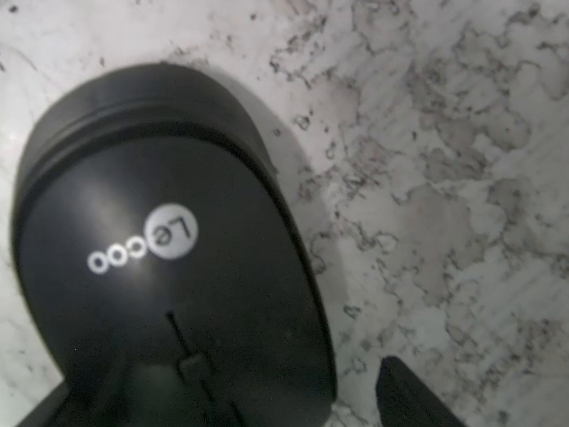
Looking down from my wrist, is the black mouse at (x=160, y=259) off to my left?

Yep

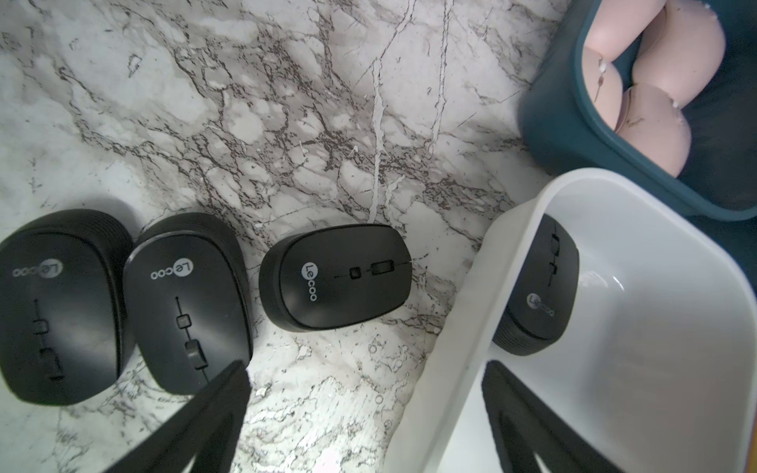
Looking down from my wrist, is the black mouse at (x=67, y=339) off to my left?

Yep

